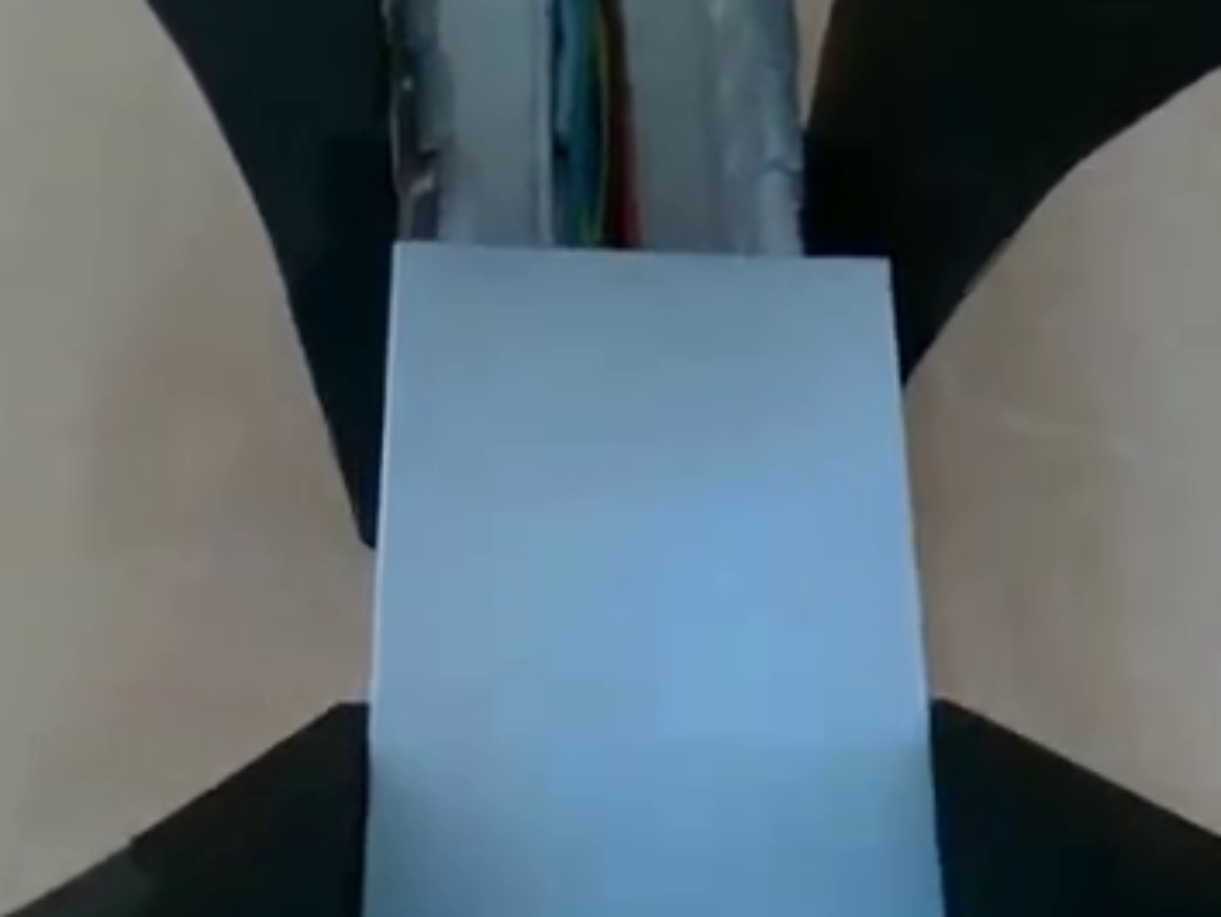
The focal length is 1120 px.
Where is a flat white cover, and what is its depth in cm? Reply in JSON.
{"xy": [636, 722], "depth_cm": 10.1}
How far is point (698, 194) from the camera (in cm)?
12.0
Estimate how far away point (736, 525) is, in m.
0.105
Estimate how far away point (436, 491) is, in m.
0.105
